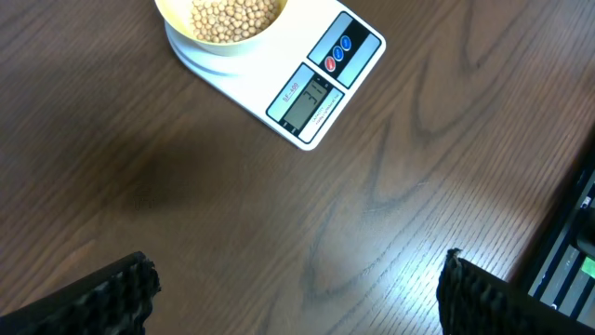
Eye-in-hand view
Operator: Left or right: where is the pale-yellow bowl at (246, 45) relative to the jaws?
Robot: Left.
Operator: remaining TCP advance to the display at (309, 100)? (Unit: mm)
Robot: 239 millimetres.
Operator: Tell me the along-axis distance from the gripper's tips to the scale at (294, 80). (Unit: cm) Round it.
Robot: 25 centimetres.
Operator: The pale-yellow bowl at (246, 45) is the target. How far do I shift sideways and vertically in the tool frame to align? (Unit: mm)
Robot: Left: 46 millimetres; up: 53 millimetres.
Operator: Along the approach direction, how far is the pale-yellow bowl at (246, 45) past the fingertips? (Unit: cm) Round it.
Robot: 21 centimetres.
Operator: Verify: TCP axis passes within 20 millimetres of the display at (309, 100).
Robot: Yes.
